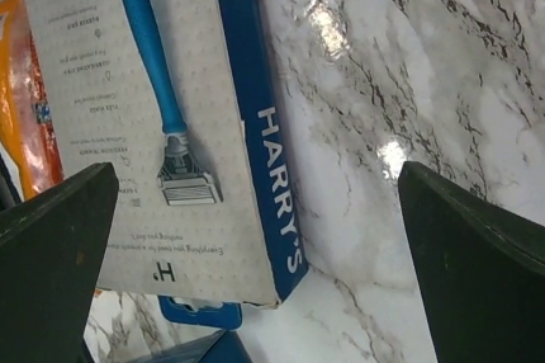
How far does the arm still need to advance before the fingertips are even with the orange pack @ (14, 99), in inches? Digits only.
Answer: 3.8
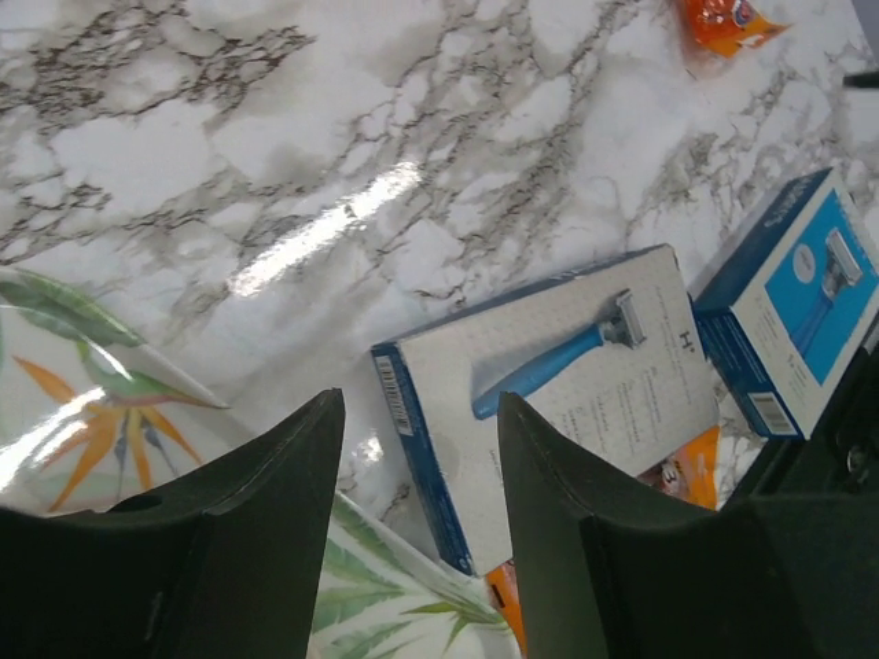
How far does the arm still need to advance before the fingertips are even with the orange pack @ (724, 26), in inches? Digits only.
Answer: 13.4
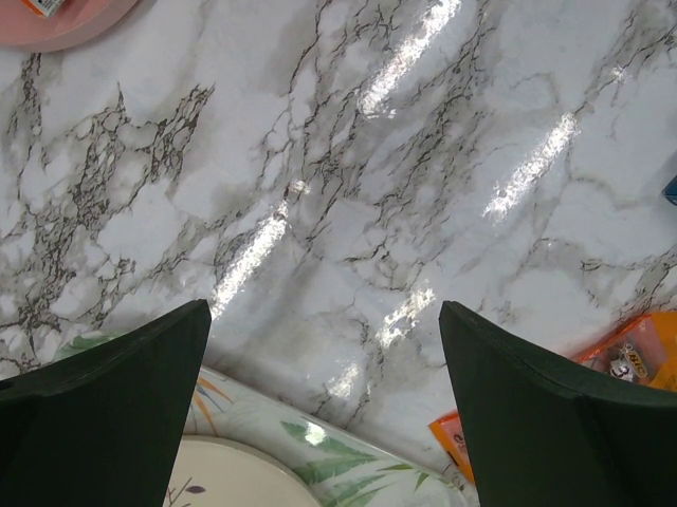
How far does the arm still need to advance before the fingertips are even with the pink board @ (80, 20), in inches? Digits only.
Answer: 6.1
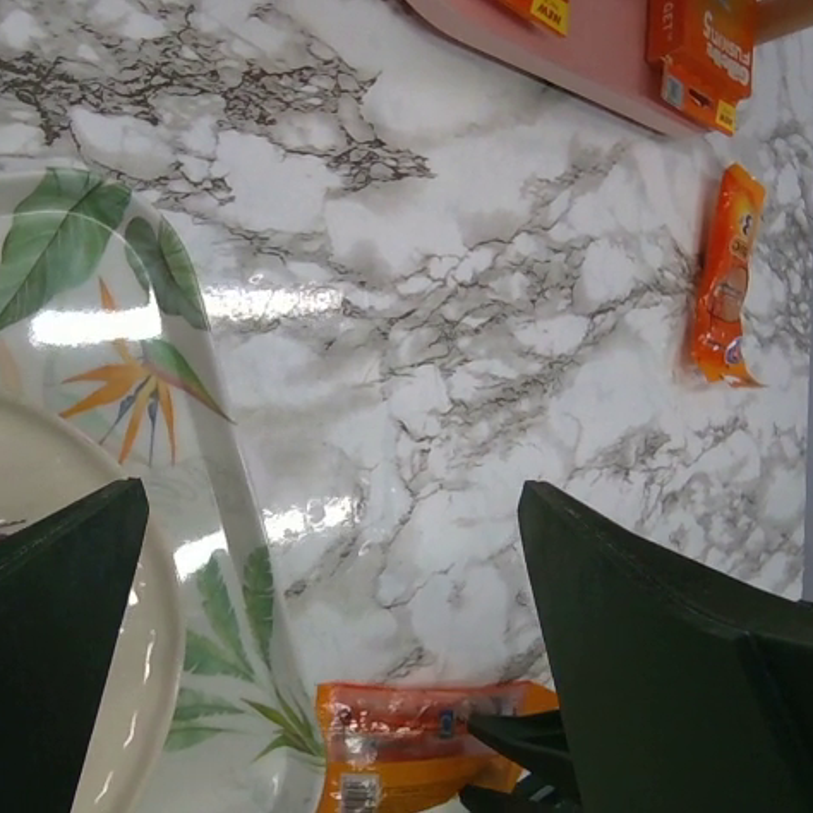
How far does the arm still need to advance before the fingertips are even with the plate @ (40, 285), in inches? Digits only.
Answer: 4.2
